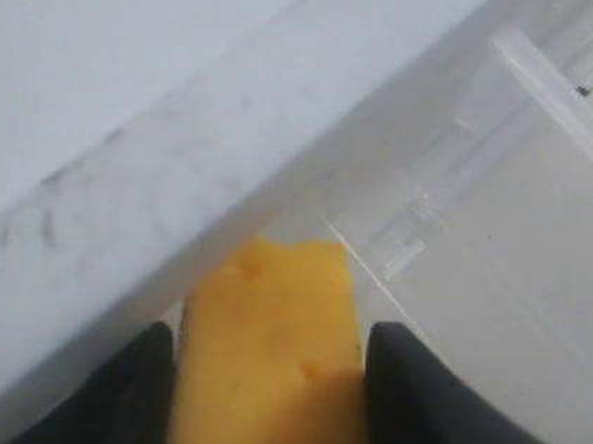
is the spot at pixel <95, 378> more distant from the lens than the spot at pixel <562, 402>
True or false?
false
is the spot at pixel <367, 310> more distant from the lens than the spot at pixel <174, 290>
True or false?
true
is the spot at pixel <160, 372> more distant from the lens than the spot at pixel <549, 140>
True or false?
false
Looking at this photo, what's the depth of the spot at pixel <65, 416>?
approximately 8.4 cm
Kindly provide the distance between the spot at pixel <367, 310> and the spot at pixel <160, 372>.
approximately 24.6 cm
how far is the spot at pixel <65, 416> from the spot at pixel <562, 402> in real life
approximately 29.7 cm
How long would a straight line from the spot at pixel <549, 140> to the spot at pixel <174, 290> be?
approximately 32.0 cm
